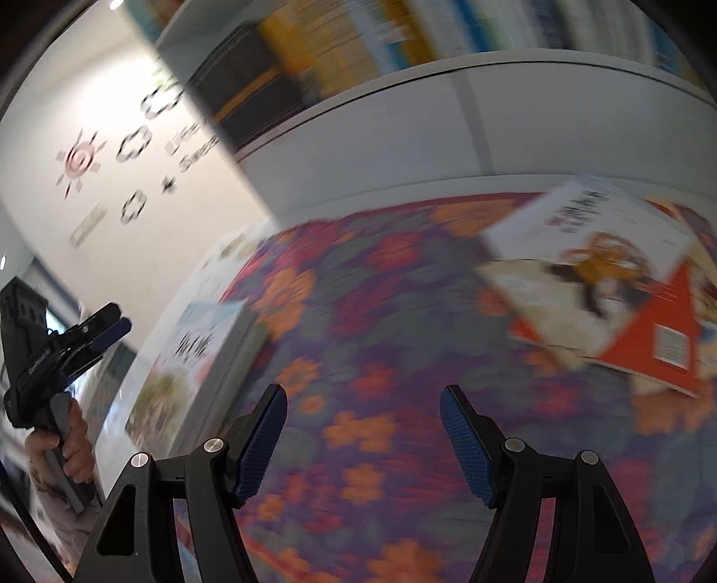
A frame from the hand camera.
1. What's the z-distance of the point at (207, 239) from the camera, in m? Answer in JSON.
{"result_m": 1.493}
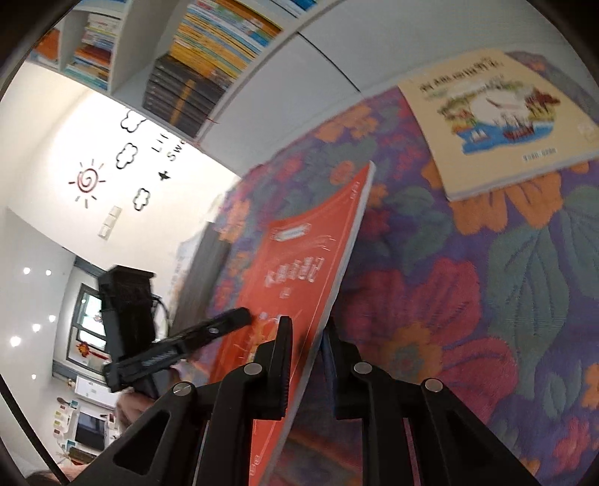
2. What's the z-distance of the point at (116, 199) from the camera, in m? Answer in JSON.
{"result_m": 1.231}
